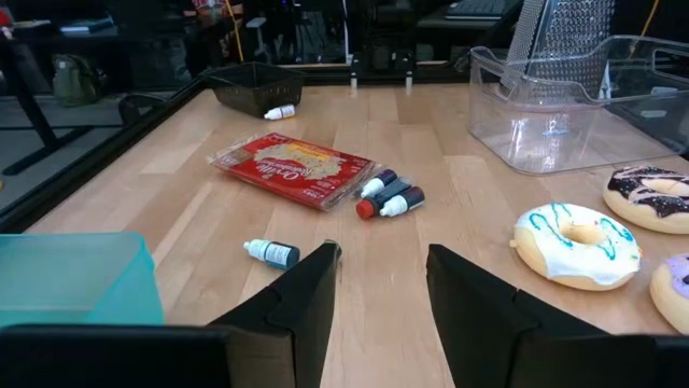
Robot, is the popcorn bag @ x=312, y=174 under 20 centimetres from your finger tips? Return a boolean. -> false
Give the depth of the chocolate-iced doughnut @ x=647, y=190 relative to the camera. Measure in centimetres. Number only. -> 31.5
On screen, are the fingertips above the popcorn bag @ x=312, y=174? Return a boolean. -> false
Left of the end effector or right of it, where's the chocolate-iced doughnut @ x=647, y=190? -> right
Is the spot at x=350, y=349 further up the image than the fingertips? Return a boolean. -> false
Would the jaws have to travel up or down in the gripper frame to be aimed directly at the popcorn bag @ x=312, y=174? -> down
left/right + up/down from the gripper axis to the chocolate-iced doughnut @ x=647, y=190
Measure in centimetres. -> right by 26.4 and down by 4.6
